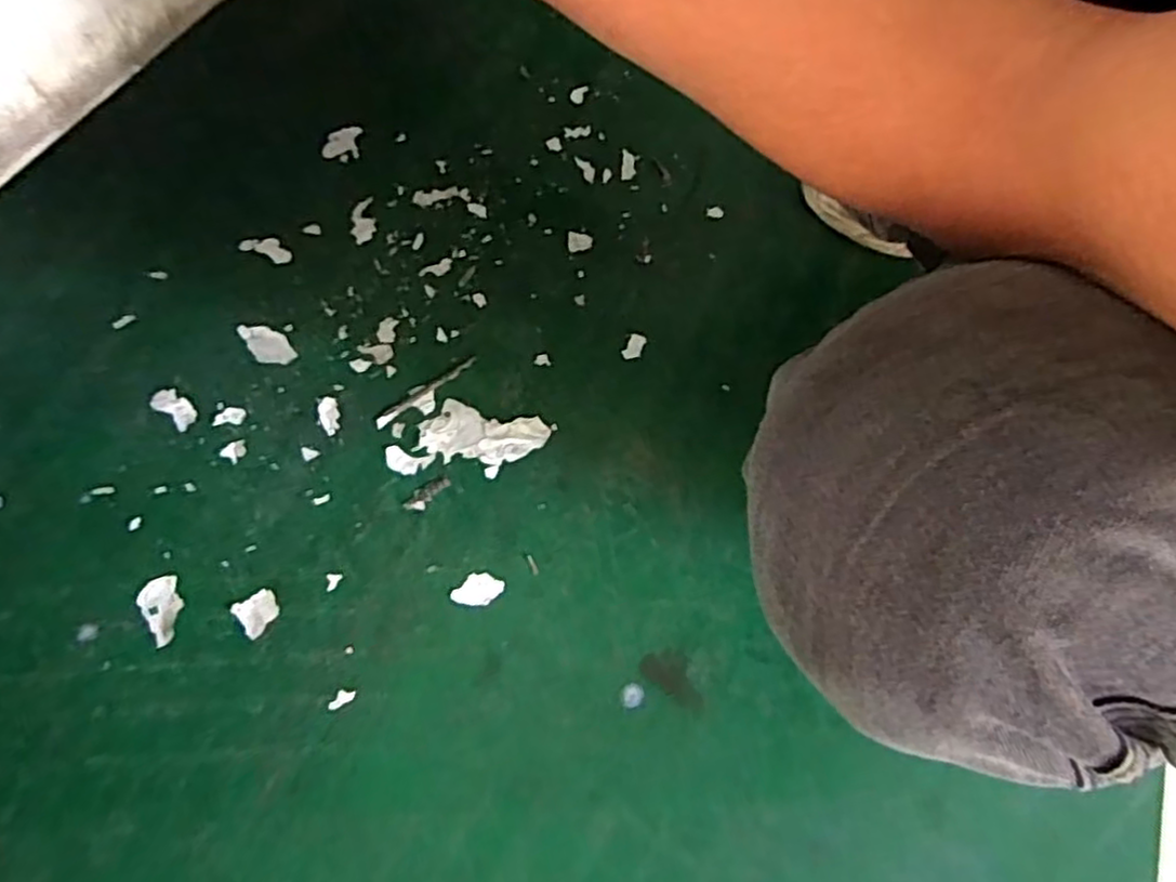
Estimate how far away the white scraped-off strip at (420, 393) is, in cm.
63.8
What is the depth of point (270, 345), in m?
0.651
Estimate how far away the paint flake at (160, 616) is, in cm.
56.3
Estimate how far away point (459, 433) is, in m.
0.620
